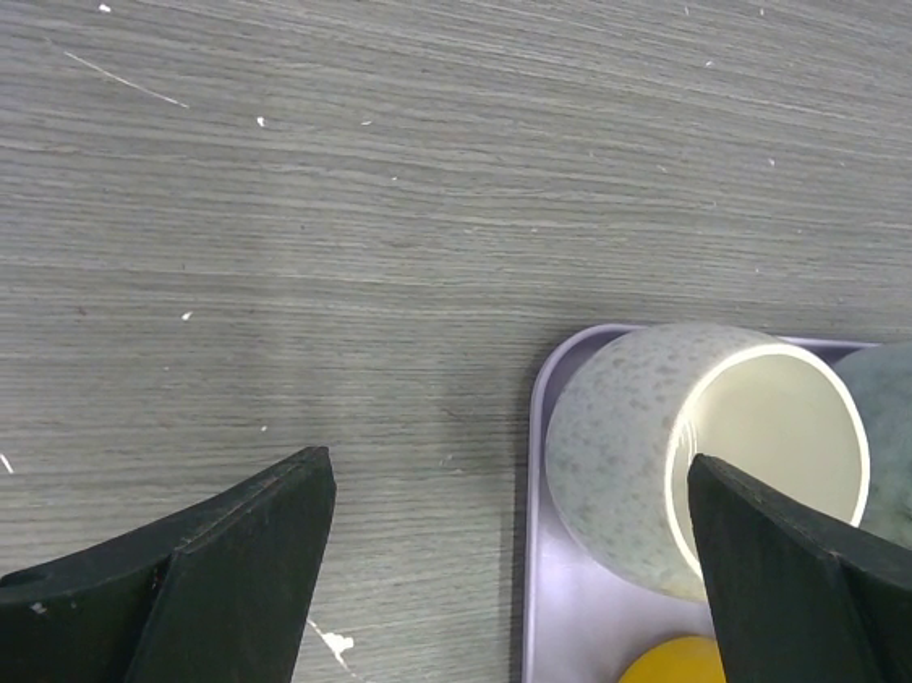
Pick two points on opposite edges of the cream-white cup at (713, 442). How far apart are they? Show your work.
Actual size ≈ 9.8 cm
Edges: (563, 517), (839, 381)
Apparent size = √((839 - 563)² + (517 - 381)²) = 308 px
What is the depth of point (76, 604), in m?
0.062
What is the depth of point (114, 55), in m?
0.204
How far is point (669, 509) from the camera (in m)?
0.176
